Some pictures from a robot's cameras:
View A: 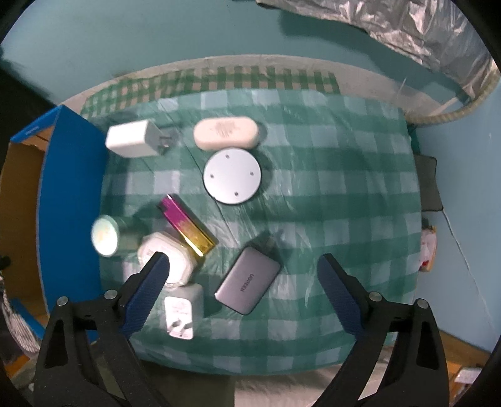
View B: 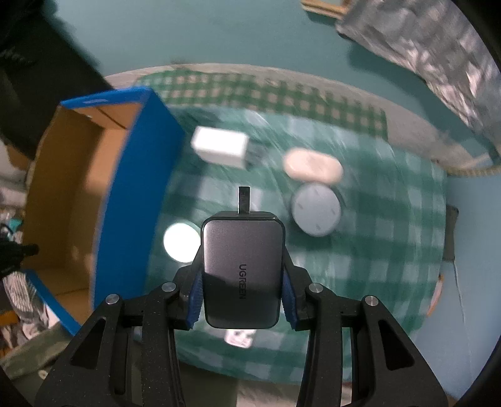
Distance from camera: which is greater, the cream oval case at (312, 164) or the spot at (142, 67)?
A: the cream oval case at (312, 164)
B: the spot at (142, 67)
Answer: B
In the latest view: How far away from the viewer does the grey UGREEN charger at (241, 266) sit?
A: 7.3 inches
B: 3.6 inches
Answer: B
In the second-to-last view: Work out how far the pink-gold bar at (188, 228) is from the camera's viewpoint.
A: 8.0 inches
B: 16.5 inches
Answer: A
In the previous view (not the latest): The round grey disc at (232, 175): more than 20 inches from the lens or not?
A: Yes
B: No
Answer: B
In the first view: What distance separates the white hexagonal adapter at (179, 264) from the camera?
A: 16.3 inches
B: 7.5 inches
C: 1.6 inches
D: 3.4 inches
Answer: B
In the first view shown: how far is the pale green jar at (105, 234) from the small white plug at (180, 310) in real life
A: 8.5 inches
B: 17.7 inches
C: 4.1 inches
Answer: C
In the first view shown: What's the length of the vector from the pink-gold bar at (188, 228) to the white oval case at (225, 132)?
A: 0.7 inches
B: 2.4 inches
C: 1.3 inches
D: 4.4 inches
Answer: D
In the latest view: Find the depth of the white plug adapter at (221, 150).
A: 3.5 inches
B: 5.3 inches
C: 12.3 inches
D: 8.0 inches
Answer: D
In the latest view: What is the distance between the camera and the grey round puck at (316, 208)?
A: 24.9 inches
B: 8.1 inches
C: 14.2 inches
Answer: B
